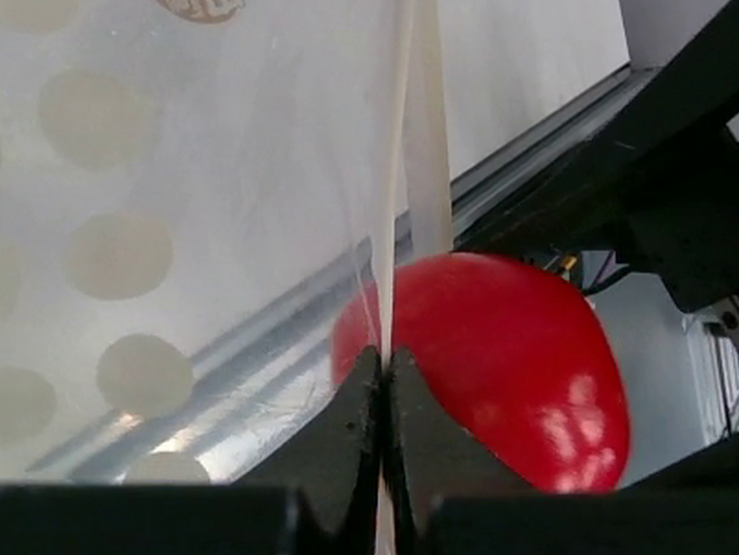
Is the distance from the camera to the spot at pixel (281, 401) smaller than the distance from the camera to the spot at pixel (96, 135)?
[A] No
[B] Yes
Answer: [A] No
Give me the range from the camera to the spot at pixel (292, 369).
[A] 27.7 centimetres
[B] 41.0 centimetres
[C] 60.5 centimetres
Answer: [B] 41.0 centimetres
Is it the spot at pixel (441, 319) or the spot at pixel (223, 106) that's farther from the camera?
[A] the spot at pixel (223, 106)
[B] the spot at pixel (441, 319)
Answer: [A] the spot at pixel (223, 106)
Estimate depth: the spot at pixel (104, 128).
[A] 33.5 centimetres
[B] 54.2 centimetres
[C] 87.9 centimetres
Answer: [A] 33.5 centimetres
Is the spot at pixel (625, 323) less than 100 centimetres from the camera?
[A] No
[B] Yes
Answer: [B] Yes
